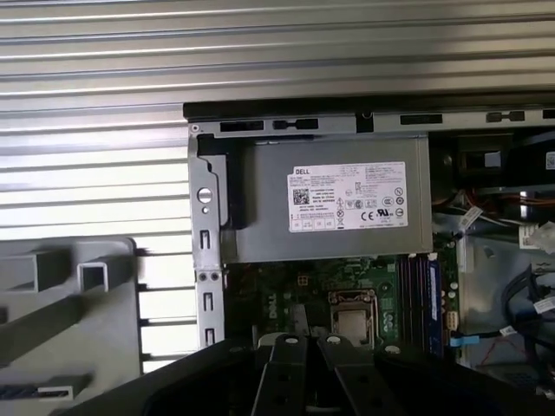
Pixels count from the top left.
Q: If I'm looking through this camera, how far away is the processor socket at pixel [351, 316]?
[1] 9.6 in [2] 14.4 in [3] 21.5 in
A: [2] 14.4 in
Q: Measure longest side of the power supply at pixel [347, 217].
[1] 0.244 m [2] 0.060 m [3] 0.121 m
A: [3] 0.121 m
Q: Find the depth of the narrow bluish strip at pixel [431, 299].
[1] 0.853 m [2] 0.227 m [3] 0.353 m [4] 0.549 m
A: [3] 0.353 m
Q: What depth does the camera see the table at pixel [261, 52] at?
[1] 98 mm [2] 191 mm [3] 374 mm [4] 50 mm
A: [3] 374 mm
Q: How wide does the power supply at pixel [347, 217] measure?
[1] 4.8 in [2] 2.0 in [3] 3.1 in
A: [3] 3.1 in
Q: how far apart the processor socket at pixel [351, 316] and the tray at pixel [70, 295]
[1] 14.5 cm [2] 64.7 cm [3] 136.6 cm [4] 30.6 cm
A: [4] 30.6 cm
